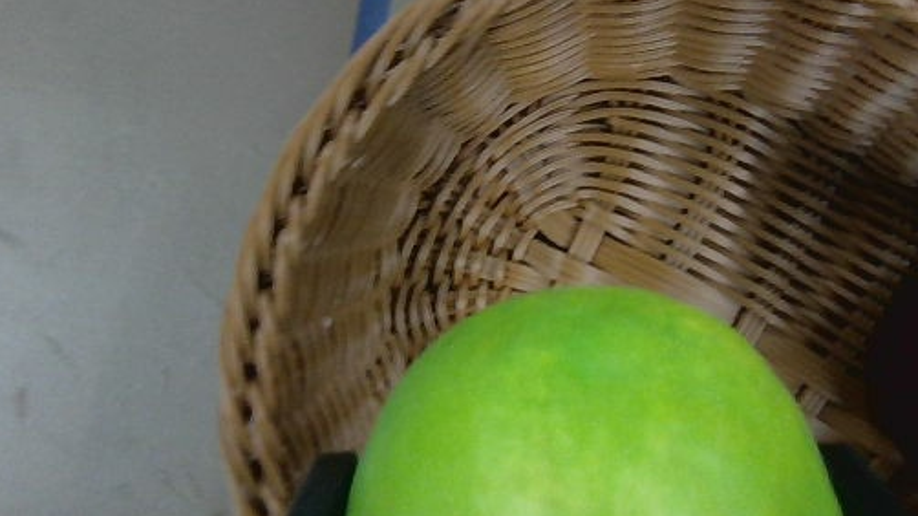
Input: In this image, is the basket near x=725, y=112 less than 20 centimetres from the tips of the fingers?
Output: Yes.
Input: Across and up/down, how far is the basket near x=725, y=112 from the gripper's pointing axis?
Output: Right by 5.6 centimetres and up by 6.4 centimetres.
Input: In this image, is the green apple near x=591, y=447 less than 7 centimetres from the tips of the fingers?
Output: Yes.
